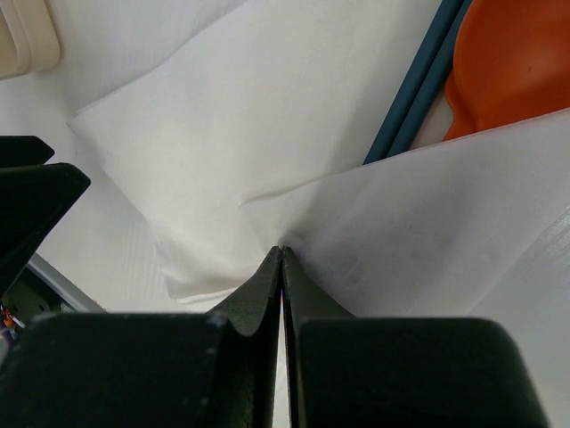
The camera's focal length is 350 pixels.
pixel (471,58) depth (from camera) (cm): 8.7
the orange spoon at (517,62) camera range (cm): 8.6
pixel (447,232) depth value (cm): 11.1
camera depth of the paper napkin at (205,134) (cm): 14.7
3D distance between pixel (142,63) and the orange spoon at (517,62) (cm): 13.7
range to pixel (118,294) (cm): 24.2
